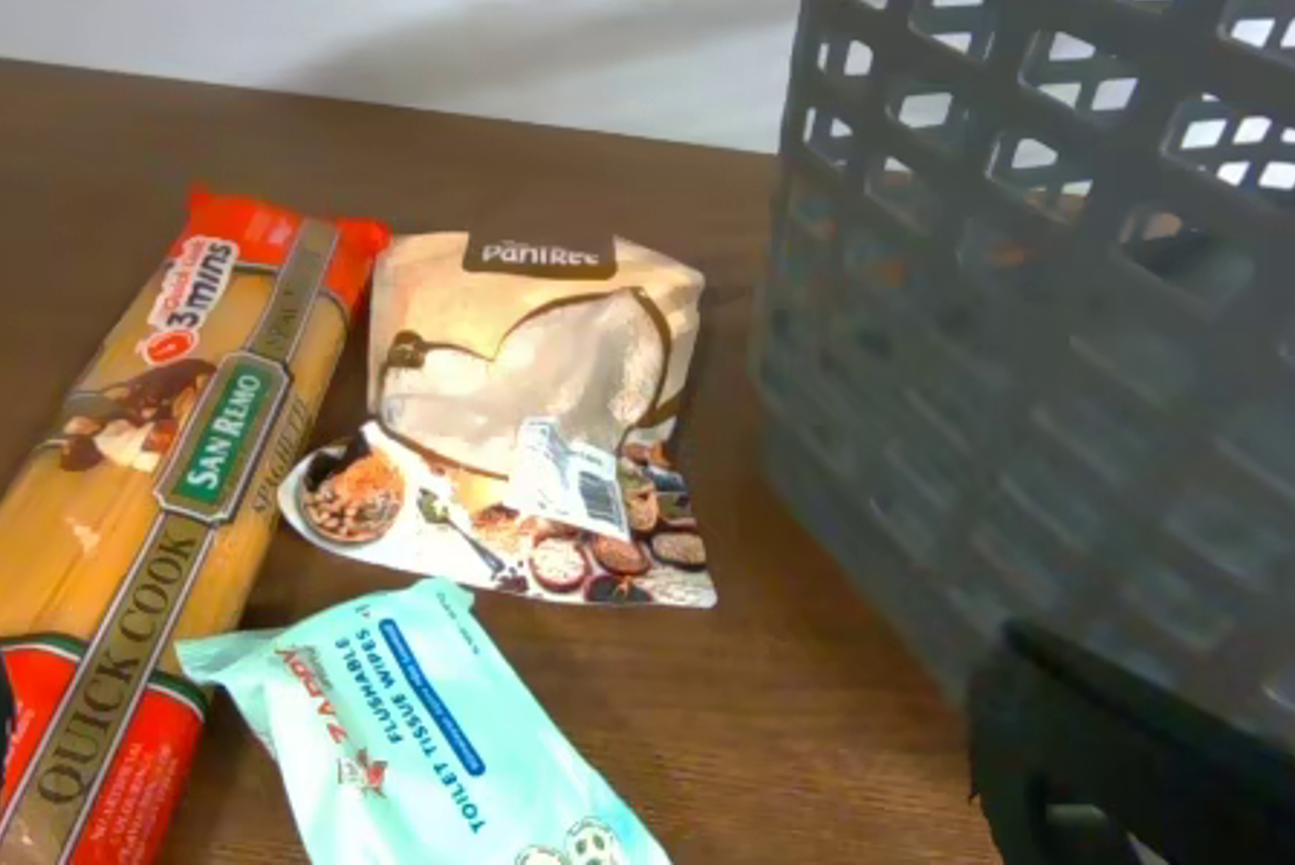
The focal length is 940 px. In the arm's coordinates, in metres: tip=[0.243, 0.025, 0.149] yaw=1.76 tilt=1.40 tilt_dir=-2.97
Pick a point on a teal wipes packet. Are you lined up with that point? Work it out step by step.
Teal wipes packet: at (443, 736)
Where the gripper would land if lowered straight down: below the image
Offset right in the image ~ -0.002 m
Offset up in the image ~ 0.073 m
Image right, in the arm's axes = (cos(yaw), sin(yaw)) = (cos(1.76), sin(1.76)) = (-0.188, 0.982)
Image up, in the arm's axes = (-sin(yaw), cos(yaw)) = (-0.982, -0.188)
Move = offset right * image right + offset up * image up = -0.002 * (-0.188, 0.982) + 0.073 * (-0.982, -0.188) = (-0.071, -0.016) m
Goal = tip + move = (0.243, 0.025) + (-0.071, -0.016) = (0.172, 0.009) m
Distance to move = sqrt((-0.071)**2 + (-0.016)**2) = 0.073 m
Lined up (within 0.02 m)? 0.073 >= 0.02, so no
